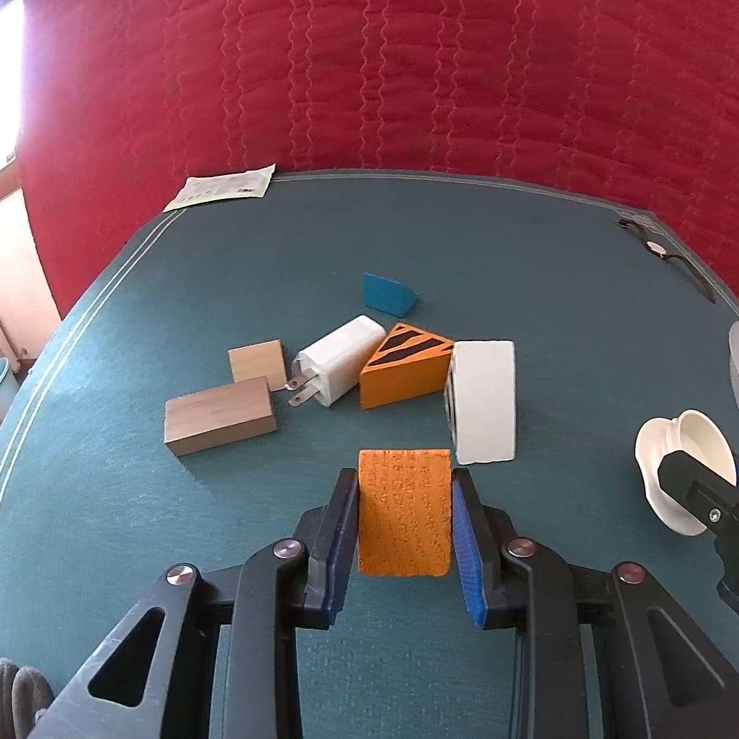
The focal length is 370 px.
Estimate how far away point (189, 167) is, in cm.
40.3
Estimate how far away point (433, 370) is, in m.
0.18
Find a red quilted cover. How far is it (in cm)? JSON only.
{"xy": [394, 78], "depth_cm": 36.1}
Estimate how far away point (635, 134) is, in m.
0.40
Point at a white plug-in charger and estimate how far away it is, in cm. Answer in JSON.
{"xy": [324, 371], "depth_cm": 16.6}
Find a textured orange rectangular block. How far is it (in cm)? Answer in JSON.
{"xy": [404, 487], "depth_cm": 10.8}
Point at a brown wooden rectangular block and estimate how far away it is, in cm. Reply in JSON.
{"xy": [232, 412], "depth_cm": 16.3}
